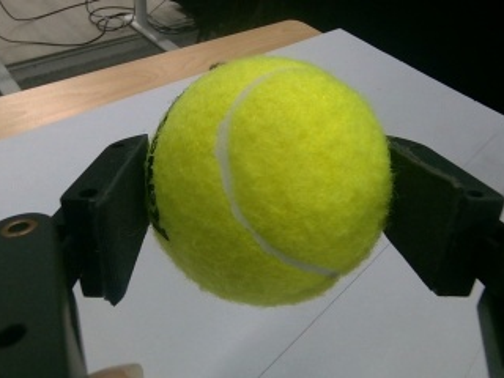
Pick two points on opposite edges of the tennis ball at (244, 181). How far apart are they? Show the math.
True span ≈ 6.6 cm
Edge pixels: (147, 181), (389, 181)
Span in the image = 389 - 147 = 242 px
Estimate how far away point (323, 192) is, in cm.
7.9
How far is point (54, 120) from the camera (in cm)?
37.5
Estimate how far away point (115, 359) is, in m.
0.205
